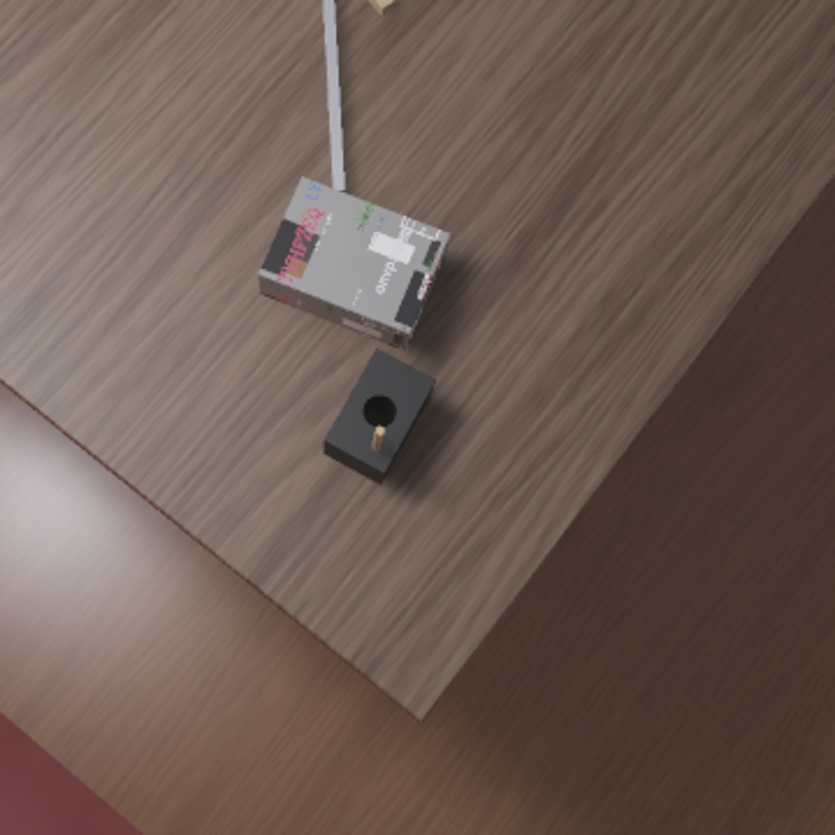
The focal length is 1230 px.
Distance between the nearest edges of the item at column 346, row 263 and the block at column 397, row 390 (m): 0.023
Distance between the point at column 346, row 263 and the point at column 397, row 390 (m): 0.124
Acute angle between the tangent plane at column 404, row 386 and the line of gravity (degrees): 90
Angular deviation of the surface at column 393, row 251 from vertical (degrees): 90
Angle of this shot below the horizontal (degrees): 76
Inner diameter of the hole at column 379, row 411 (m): 0.029
